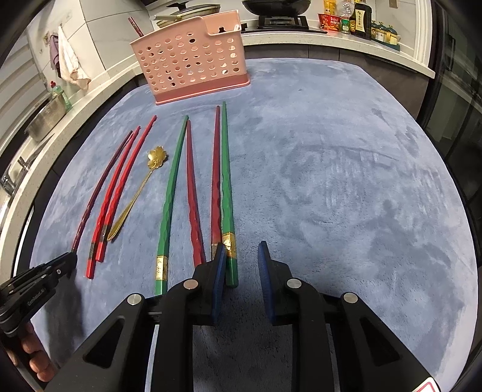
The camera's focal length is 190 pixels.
From where the picture was taken, the gold spoon at (x=135, y=196) is about 0.181 meters away.
Between pixel (x=134, y=144) and the green chopstick at (x=226, y=187), the one more in the foreground is the green chopstick at (x=226, y=187).
Relative to the camera, pixel (x=289, y=261) sits at a depth of 0.123 meters.
Weighing pixel (x=259, y=162) against pixel (x=312, y=208) for camera distance, the nearer is pixel (x=312, y=208).
Seen from the camera, pixel (x=130, y=274) lies at a depth of 0.134 meters.
